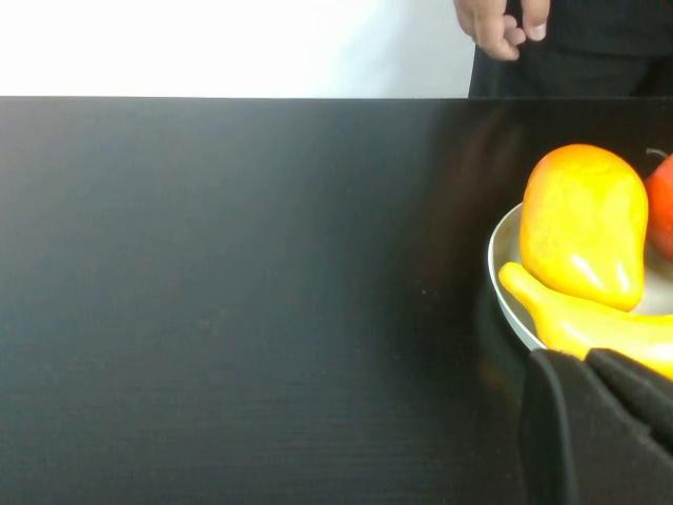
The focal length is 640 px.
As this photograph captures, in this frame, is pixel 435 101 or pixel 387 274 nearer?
pixel 387 274

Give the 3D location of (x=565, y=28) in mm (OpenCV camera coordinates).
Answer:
(206, -211, 570)

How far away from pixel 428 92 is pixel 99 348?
66.9 cm

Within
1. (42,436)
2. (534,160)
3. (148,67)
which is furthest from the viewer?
(148,67)

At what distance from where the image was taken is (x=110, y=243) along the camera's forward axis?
0.39m

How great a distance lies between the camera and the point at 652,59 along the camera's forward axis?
581 mm

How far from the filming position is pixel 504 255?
14.80 inches

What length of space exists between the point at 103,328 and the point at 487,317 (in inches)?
8.04

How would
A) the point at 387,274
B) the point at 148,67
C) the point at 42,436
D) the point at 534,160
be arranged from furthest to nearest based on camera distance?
the point at 148,67 → the point at 534,160 → the point at 387,274 → the point at 42,436

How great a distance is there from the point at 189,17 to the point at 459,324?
579mm

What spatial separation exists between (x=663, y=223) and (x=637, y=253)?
45 millimetres

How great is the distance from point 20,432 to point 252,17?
0.61m

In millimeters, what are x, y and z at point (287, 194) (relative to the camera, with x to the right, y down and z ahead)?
(-31, -50, 434)

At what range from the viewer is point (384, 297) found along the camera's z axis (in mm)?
357

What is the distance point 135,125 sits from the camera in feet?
1.64

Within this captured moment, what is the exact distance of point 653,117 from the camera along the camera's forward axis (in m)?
0.51

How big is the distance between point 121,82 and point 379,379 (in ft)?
2.05

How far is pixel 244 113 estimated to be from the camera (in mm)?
521

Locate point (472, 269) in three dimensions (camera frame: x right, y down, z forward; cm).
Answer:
(8.2, 0.2, 37.5)

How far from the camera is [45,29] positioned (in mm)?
741

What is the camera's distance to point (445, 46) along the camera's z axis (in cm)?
84.0

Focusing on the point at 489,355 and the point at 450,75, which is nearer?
the point at 489,355

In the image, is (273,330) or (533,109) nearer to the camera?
(273,330)
